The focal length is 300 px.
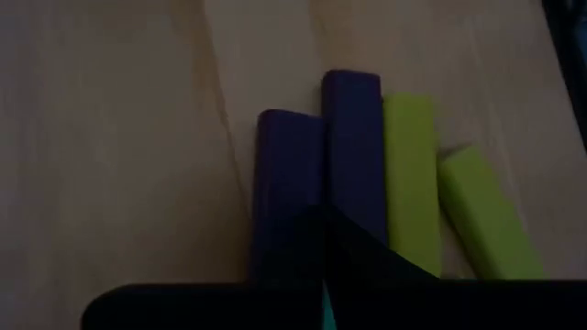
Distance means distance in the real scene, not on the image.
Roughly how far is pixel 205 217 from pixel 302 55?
0.081 metres

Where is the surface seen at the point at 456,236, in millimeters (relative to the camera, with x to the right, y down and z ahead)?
(72, 31, 132)

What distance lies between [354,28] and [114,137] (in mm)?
114

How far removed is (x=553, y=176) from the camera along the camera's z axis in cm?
16.1

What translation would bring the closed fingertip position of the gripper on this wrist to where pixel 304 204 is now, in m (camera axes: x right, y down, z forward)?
(-0.007, -0.006, -0.003)

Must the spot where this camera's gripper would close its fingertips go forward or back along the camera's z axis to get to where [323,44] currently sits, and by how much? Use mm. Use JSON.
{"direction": "forward", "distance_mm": 26}

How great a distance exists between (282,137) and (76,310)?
0.306ft

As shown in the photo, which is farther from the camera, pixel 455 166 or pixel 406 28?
pixel 406 28

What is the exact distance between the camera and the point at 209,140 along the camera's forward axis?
0.389 ft

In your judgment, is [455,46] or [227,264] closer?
[227,264]

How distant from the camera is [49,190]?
0.103 m

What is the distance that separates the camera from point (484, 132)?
0.501 ft

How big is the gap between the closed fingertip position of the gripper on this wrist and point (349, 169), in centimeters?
2.1

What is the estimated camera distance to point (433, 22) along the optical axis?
0.500 feet

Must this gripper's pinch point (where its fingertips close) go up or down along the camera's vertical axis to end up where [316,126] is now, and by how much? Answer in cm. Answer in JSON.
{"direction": "up", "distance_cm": 3.5}

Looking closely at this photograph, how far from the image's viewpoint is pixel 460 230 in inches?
5.03

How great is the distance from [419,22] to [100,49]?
146 millimetres

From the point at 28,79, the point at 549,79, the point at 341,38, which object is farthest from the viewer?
the point at 549,79

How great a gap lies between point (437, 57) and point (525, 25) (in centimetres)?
6.7

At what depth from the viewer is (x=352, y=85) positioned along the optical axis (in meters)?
0.119

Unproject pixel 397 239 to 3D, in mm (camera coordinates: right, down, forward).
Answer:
(39, 28, 114)

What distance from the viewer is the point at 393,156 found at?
0.388 feet

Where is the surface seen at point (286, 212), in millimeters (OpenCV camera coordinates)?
(-3, 15, 104)

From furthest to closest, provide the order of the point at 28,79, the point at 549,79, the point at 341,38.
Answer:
the point at 549,79
the point at 341,38
the point at 28,79

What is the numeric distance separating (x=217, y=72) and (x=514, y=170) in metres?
0.156

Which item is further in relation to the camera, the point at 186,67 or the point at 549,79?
the point at 549,79

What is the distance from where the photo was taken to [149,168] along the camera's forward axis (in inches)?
4.41
